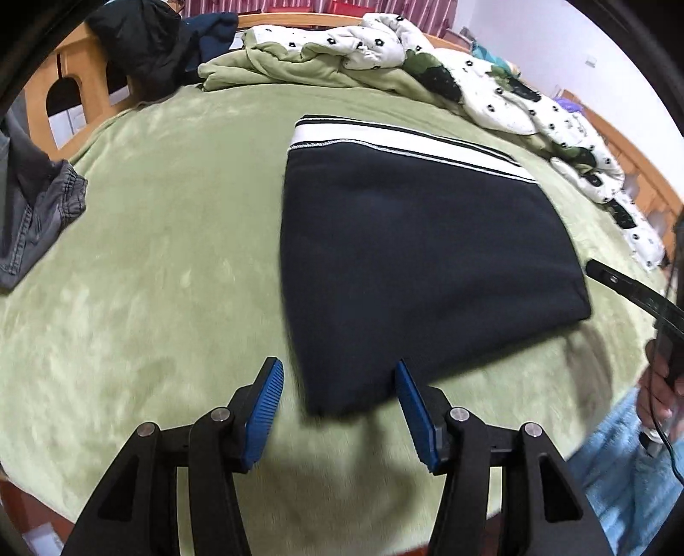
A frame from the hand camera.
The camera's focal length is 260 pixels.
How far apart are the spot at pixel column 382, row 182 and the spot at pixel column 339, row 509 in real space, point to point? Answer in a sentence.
distance from the spot at pixel column 382, row 182 to the spot at pixel column 339, row 509 is roughly 24.5 cm

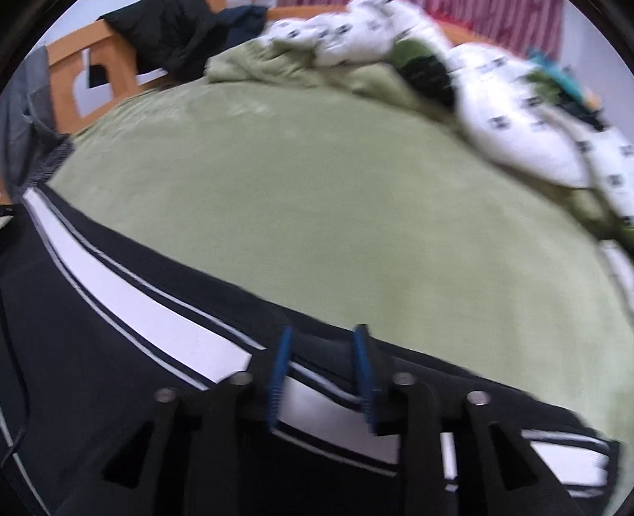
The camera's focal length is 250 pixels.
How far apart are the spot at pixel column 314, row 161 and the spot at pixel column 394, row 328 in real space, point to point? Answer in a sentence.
distance from the spot at pixel column 314, row 161 to the spot at pixel column 394, row 328 is roughly 20.8 cm

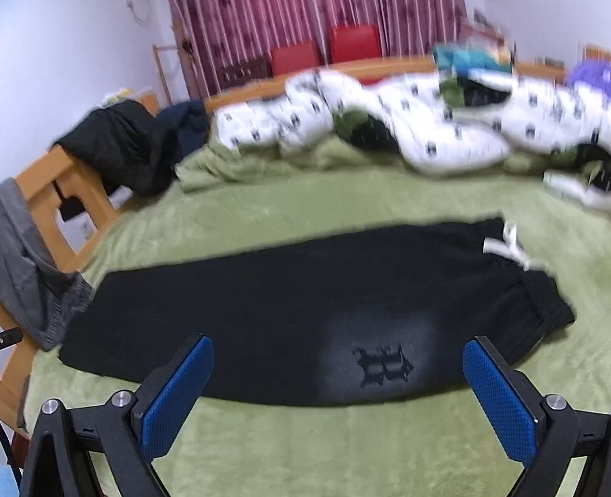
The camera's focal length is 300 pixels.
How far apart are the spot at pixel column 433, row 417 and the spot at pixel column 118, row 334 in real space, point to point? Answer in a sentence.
distance from the spot at pixel column 433, row 417 to the spot at pixel column 118, row 334 is roughly 55.7 cm

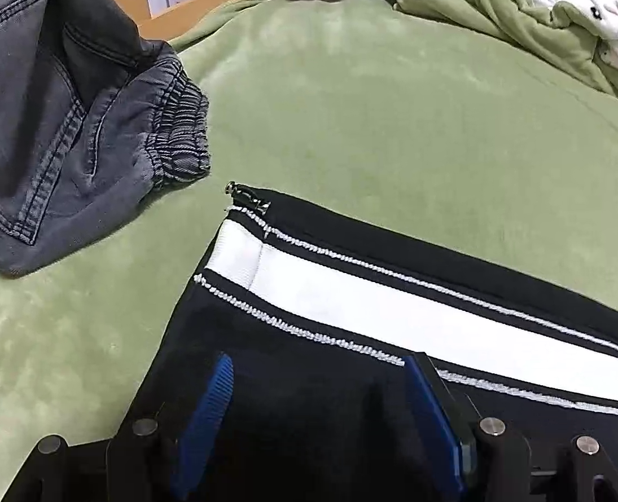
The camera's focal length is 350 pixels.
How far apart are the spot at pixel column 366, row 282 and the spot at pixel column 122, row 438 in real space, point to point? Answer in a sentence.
distance from the spot at pixel column 366, row 282 to the spot at pixel column 122, row 438 is roughly 12.9 cm

